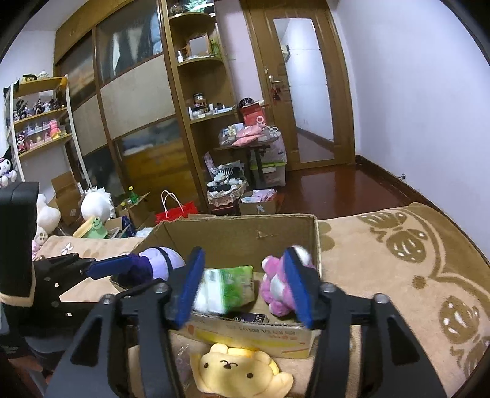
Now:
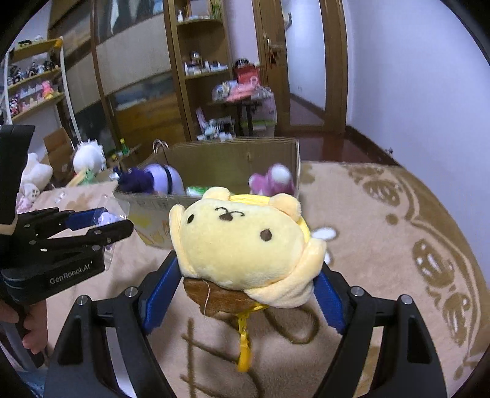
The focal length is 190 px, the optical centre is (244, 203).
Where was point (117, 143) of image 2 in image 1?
[126, 189]
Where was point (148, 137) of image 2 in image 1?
[157, 184]
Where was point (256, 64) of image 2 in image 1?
[261, 103]
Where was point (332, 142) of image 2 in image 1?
[343, 174]
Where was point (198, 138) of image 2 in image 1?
[208, 185]
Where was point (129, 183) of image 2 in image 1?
[126, 273]
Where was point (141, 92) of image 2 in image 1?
[148, 137]
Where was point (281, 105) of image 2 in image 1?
[289, 142]
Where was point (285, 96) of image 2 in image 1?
[292, 133]
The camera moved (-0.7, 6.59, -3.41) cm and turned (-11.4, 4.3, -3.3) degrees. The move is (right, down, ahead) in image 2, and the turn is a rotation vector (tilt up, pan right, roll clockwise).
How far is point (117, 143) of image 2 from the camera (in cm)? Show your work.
In image 1: (126, 189)
Lens distortion: too large to triangulate
Depth by eye: about 130.7 cm
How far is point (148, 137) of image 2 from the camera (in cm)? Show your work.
In image 1: (157, 184)
Lens distortion: too large to triangulate
Depth by eye: about 135.1 cm
